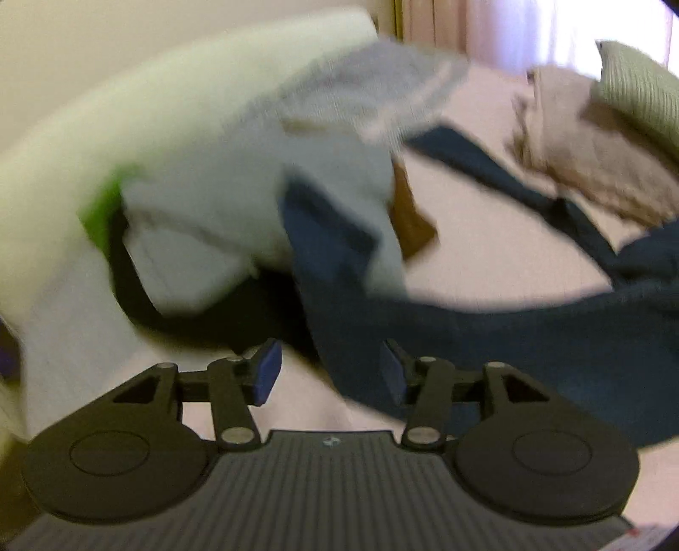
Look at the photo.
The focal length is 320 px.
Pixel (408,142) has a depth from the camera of 553 mm.
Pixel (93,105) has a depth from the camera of 362 mm.
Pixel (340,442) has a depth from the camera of 61 mm.
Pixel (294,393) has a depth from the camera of 280 mm.
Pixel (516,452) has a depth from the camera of 51 mm.
